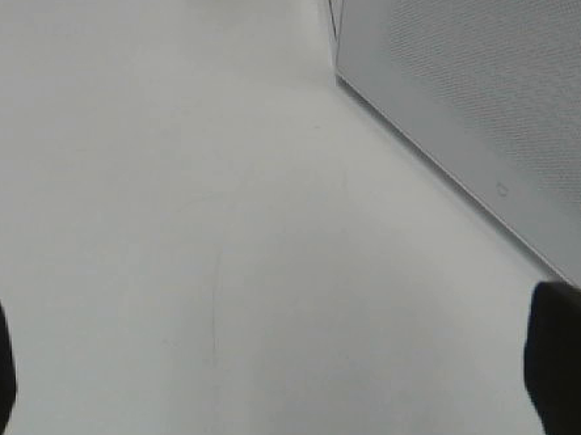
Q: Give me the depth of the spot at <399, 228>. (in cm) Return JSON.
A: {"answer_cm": 44.3}
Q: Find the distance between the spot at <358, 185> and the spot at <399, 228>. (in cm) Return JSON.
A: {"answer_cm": 4.5}
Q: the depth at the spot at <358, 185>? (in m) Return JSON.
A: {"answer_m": 0.467}
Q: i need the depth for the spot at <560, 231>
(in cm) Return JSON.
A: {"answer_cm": 39.3}
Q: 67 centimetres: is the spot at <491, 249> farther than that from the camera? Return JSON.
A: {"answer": false}
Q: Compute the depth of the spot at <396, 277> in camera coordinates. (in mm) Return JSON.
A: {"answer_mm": 420}
